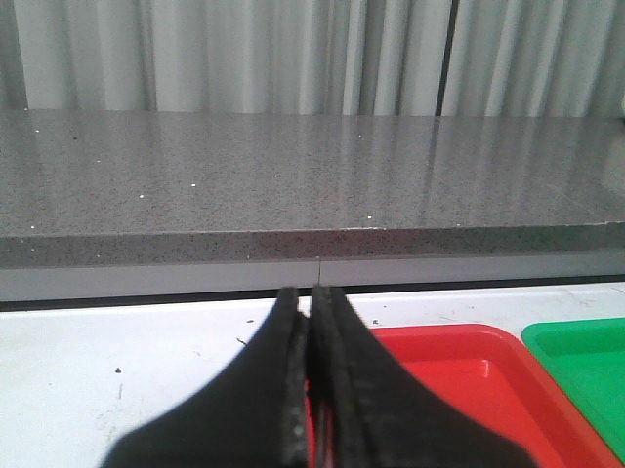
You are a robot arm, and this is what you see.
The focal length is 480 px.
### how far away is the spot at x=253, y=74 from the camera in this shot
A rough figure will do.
114 centimeters

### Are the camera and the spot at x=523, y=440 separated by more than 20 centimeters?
yes

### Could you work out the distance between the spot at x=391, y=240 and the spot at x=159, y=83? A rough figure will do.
77 centimeters

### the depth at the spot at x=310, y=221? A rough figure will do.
60 centimeters

